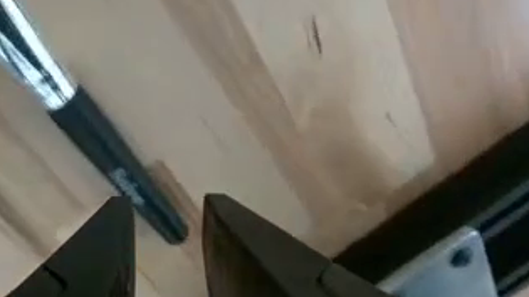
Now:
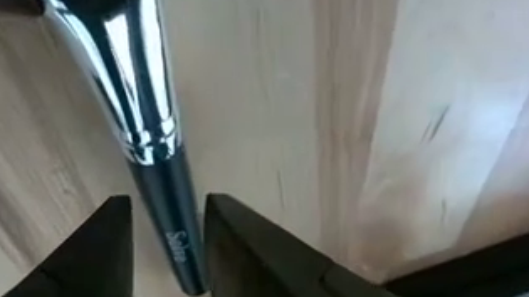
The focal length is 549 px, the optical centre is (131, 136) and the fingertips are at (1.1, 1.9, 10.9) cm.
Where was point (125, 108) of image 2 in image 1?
[18, 64]
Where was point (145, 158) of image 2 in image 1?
[54, 103]
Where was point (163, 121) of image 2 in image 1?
[49, 67]
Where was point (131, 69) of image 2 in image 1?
[8, 32]
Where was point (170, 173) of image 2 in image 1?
[84, 115]
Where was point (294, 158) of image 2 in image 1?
[205, 97]
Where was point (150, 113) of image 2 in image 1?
[36, 63]
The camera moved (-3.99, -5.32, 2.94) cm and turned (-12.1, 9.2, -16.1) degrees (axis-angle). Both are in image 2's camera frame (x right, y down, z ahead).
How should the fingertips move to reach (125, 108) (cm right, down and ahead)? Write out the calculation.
In image 1: (18, 64)
Lens distortion: small
Corrected for the turn = (18, 64) rotated by (12.1, -9.2, 16.1) degrees = (-42, -110)
Disparity in y = -110 - 108 = -218 px
Pixels from centre = -110 - 136 = -246 px
Depth = (focal length * move down - pixels from centre * move ahead) / disparity = (549 * (-5.32) - (-246) * 2.94) / (-218) = (-2920.68 - (-723.24)) / (-218) = -2197.44 / (-218) = 10.1 cm
Right of the camera = (x - centre x) * depth / focal length = (125 - 131) * 10.1 / 549 = -0.1 cm
Down from the camera = (y - centre y) * depth / focal length = (108 - 136) * 10.1 / 549 = -0.5 cm
From the fingertips = (right, down, depth) - fingertips = (-0.1, -0.5, 10.1) - (1.1, 1.9, 10.9) = (-1.2, -2.4, -0.8) cm
Between the fingers? no
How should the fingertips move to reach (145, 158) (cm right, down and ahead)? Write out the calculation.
In image 1: (54, 103)
Lens distortion: small
Corrected for the turn = (54, 103) rotated by (12.1, -9.2, 16.1) degrees = (-13, -54)
Disparity in y = -54 - 158 = -212 px
Pixels from centre = -54 - 136 = -190 px
Depth = (focal length * move down - pixels from centre * move ahead) / disparity = (549 * (-5.32) - (-190) * 2.94) / (-212) = (-2920.68 - (-558.6)) / (-212) = -2362.08 / (-212) = 11.1 cm
Right of the camera = (x - centre x) * depth / focal length = (145 - 131) * 11.1 / 549 = 0.3 cm
Down from the camera = (y - centre y) * depth / focal length = (158 - 136) * 11.1 / 549 = 0.4 cm
From the fingertips = (right, down, depth) - fingertips = (0.3, 0.4, 11.1) - (1.1, 1.9, 10.9) = (-0.8, -1.5, 0.2) cm
Between the fingers? maybe
